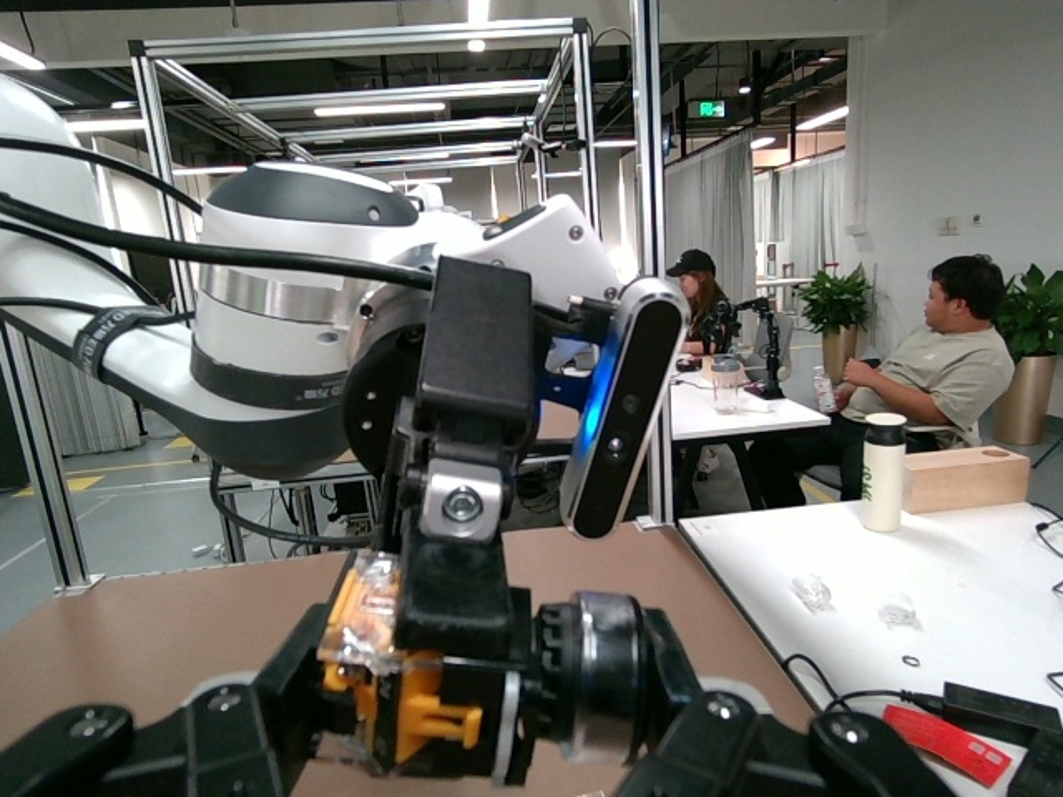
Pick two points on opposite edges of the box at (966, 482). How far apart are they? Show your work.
Actual size ≈ 12.3 cm
Edge pixels: (962, 448), (969, 507)
Size in the image = √((969 − 962)² + (507 − 448)²) = 59 px
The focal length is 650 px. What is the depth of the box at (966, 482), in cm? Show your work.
Depth = focal length × actual size / size in the image = 650 × 12.3 / 59 = 135.5 cm
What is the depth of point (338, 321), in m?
0.28
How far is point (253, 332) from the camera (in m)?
0.27
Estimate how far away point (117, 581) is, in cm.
121.0
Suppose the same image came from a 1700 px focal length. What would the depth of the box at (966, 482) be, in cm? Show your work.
Depth = focal length × actual size / size in the image = 1700 × 12.3 / 59 = 354.4 cm
